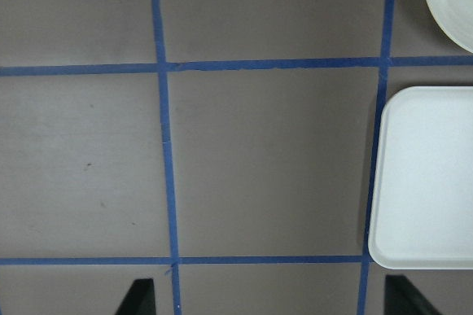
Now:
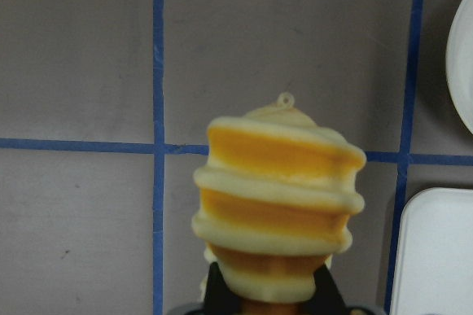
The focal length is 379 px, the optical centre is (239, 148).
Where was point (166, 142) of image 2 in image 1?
[167, 60]
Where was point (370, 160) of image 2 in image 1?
[352, 66]
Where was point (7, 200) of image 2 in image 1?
[32, 122]
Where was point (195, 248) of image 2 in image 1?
[200, 155]
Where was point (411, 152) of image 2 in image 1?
[391, 56]
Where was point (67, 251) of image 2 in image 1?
[88, 164]
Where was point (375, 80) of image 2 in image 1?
out of view
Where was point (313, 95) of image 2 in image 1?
[298, 7]
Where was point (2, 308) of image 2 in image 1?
[39, 216]
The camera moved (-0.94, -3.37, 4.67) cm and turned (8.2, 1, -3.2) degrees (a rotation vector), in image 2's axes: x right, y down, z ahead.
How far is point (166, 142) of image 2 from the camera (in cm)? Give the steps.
In image 1: (167, 60)
Lens distortion: small
Without the rotation = (167, 60) rotated by (-8.2, -1, 3.2) degrees = (165, 112)
Disparity in y = 112 - 142 = -30 px
Pixels from centre = 112 - 148 = -36 px
Depth = (focal length * move down - pixels from centre * move ahead) / disparity = (379 * (-3.37) - (-36) * 4.67) / (-30) = (-1277.23 - (-168.12)) / (-30) = -1109.11 / (-30) = 37.0 cm
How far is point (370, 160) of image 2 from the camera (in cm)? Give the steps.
In image 1: (352, 66)
Lens distortion: small
Without the rotation = (352, 66) rotated by (-8.2, -1, 3.2) degrees = (346, 128)
Disparity in y = 128 - 160 = -32 px
Pixels from centre = 128 - 148 = -20 px
Depth = (focal length * move down - pixels from centre * move ahead) / disparity = (379 * (-3.37) - (-20) * 4.67) / (-32) = (-1277.23 - (-93.4)) / (-32) = -1183.83 / (-32) = 37.0 cm
